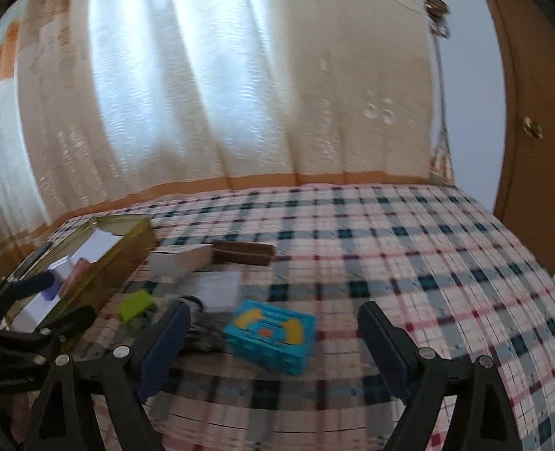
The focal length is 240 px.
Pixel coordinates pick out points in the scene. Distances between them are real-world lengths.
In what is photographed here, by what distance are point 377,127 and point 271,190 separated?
253 millimetres

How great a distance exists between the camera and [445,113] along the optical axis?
39.8 cm

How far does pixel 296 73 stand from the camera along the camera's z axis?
369mm

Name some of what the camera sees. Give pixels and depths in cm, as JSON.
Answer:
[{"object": "checked cloth", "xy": [404, 266], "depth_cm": 24.3}]

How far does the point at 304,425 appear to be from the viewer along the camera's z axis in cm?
11.5

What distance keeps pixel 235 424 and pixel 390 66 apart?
0.54 meters

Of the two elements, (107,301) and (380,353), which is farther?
(107,301)

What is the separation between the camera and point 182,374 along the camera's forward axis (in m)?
0.16

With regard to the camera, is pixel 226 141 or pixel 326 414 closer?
pixel 326 414

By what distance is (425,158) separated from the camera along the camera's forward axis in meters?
0.42

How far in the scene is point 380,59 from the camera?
0.32 metres

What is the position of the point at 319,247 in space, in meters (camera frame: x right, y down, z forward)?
(0.054, 0.028, 0.296)

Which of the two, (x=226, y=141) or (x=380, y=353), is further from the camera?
(x=226, y=141)

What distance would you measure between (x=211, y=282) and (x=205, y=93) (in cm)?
37.4

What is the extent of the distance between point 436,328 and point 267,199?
359 mm

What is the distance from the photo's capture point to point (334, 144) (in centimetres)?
43.6

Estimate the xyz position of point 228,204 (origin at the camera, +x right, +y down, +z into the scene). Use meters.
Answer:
(-0.095, -0.041, 0.451)

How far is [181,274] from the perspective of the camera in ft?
0.72
